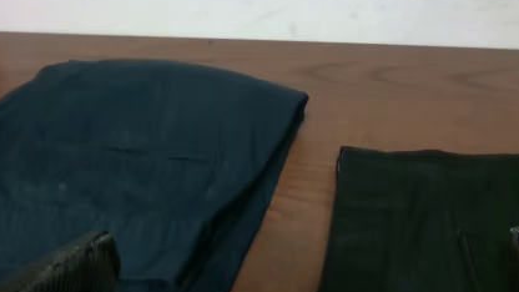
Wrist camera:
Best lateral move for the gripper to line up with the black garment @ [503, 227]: right.
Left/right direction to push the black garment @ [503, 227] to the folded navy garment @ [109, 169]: left.
